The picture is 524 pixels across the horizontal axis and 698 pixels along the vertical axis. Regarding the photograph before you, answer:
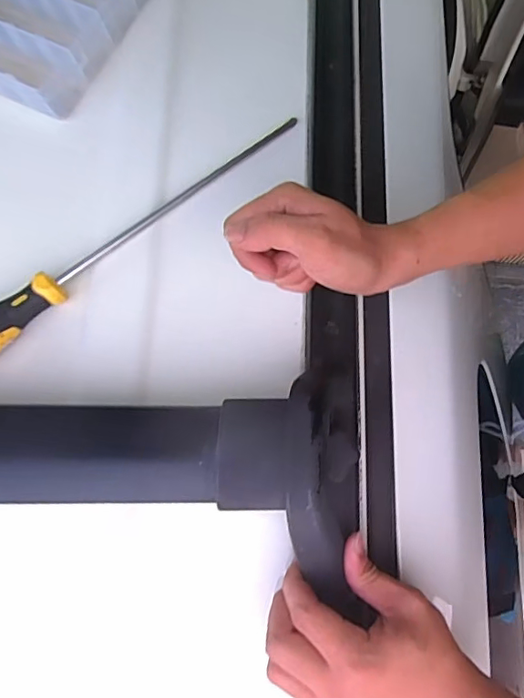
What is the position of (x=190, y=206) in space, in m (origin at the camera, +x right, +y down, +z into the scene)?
(-0.055, -0.124, 0.466)

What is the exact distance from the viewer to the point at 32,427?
1.259 ft

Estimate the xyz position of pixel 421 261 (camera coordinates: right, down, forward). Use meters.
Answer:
(0.116, -0.062, 0.347)

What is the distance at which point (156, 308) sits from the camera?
46.6cm

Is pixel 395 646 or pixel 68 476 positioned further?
pixel 68 476

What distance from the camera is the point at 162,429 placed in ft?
1.219

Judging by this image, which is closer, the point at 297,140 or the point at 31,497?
the point at 31,497

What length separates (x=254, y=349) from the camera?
18.63 inches

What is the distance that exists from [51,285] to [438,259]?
297 mm

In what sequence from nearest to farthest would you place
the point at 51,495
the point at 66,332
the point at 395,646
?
1. the point at 395,646
2. the point at 51,495
3. the point at 66,332

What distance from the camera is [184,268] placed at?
470 mm

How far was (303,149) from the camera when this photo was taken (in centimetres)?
47.8

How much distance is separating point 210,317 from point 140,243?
84mm

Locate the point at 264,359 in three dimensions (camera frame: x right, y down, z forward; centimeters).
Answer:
(0.9, 1.0, 47.1)

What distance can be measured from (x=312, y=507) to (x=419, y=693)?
134mm

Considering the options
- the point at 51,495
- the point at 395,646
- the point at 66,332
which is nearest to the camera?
the point at 395,646

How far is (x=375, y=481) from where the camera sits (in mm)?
398

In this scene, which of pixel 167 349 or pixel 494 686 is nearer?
pixel 494 686

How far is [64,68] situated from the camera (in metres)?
0.486

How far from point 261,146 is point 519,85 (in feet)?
2.948

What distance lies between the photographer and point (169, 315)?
1.536 feet

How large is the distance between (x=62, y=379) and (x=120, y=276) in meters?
0.095

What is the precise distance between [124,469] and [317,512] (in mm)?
133
